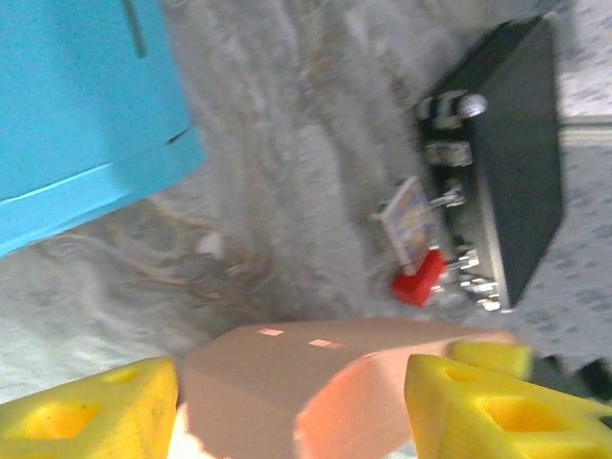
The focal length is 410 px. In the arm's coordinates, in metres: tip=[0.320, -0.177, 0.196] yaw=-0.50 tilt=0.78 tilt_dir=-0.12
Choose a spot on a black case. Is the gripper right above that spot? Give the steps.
Black case: at (490, 117)
Spot straight below the gripper: (69, 247)
Error right in the image ≈ 0.352 m
Error up in the image ≈ 0.081 m
Image right, in the arm's axes = (cos(yaw), sin(yaw)) = (cos(-0.50), sin(-0.50)) = (0.878, -0.479)
Image up, in the arm's axes = (-sin(yaw), cos(yaw)) = (0.479, 0.878)
Move = error right × image right + error up × image up = 0.352 × (0.878, -0.479) + 0.081 × (0.479, 0.878) = (0.348, -0.097) m
Target = tip + move = (0.320, -0.177) + (0.348, -0.097) = (0.668, -0.274) m
Distance to move = √(0.348² + (-0.097)²) = 0.361 m
Lined up (within 0.02 m)? 0.361 ≥ 0.02, so no
